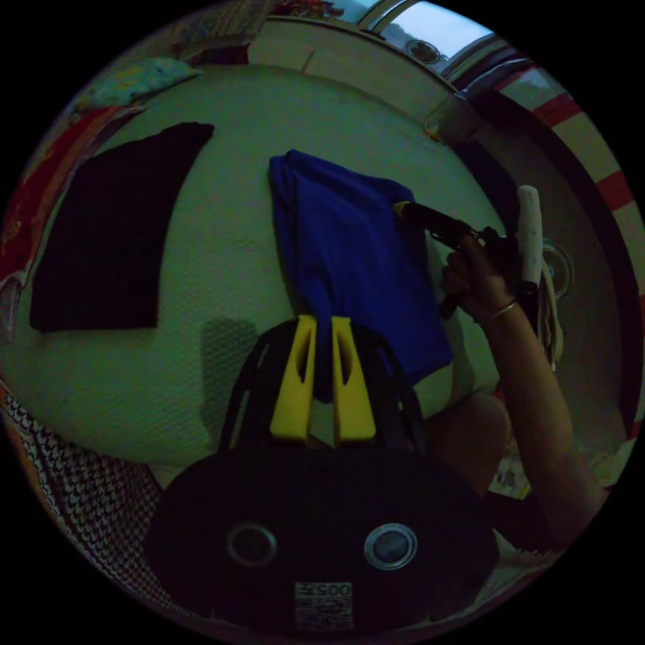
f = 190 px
> Estimate depth: pixel (251, 229). Use centimeters.
30.3 cm
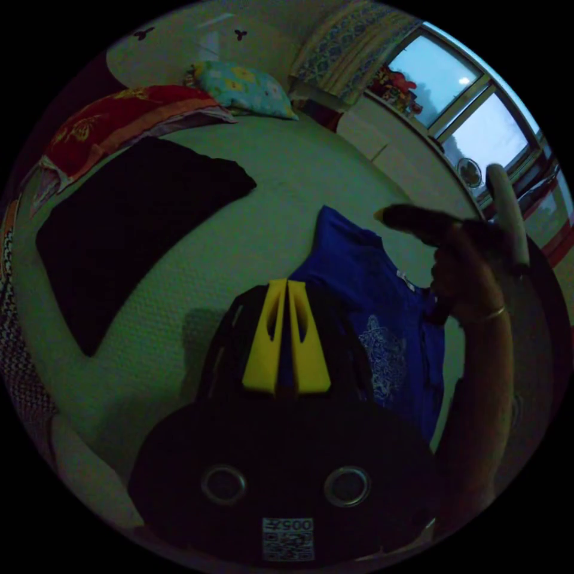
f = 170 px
> Estimate depth: pixel (343, 232). Use centimeters.
46.3 cm
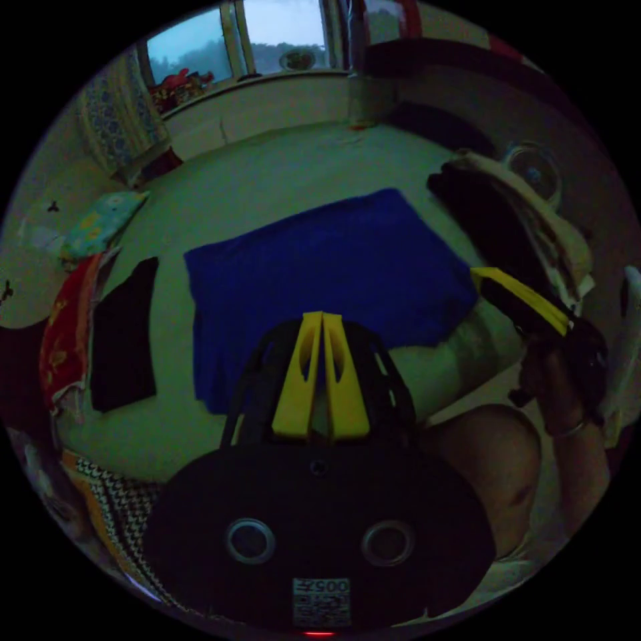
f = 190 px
> Estimate depth: pixel (183, 240). Use centimeters.
55.1 cm
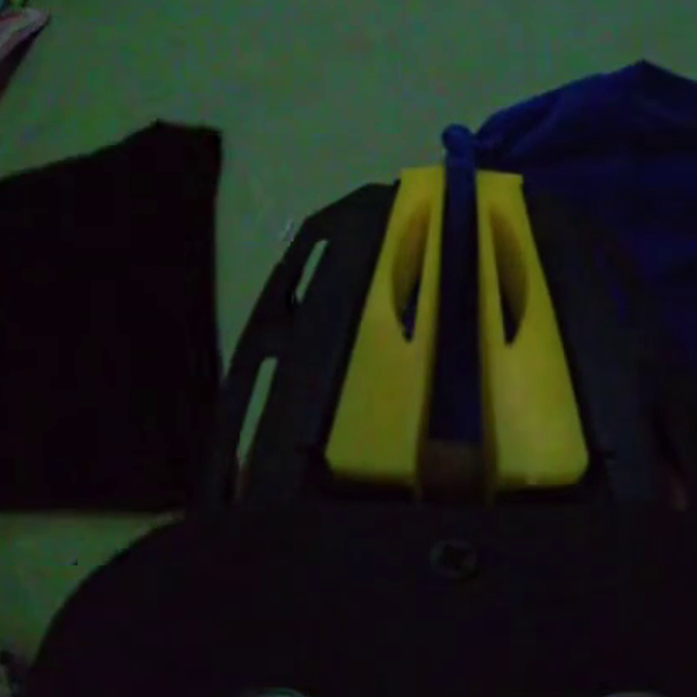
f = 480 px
> Estimate depth: pixel (294, 81). Use centimeters.
65.3 cm
